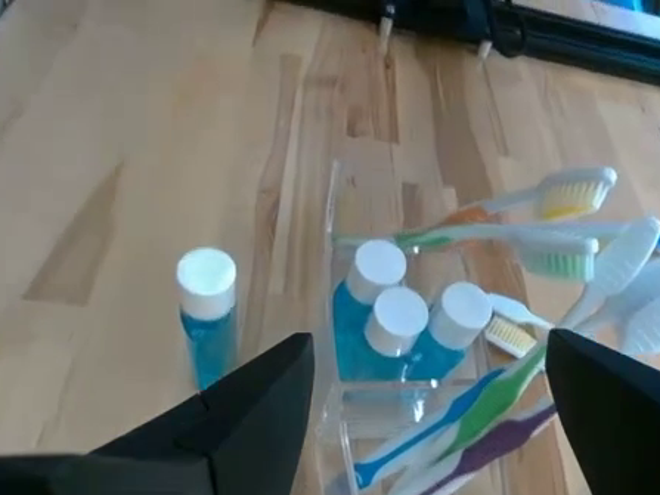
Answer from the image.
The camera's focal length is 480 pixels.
Q1. In the camera's image, would moving the blue bottle at column 378, row 266 straight to the left head it toward the white cap at column 204, row 266?
A1. yes

Q2. Which way, left or right in the camera's view, would the blue bottle at column 378, row 266 move if kicked on the side turned toward the white cap at column 204, row 266?
A2. right

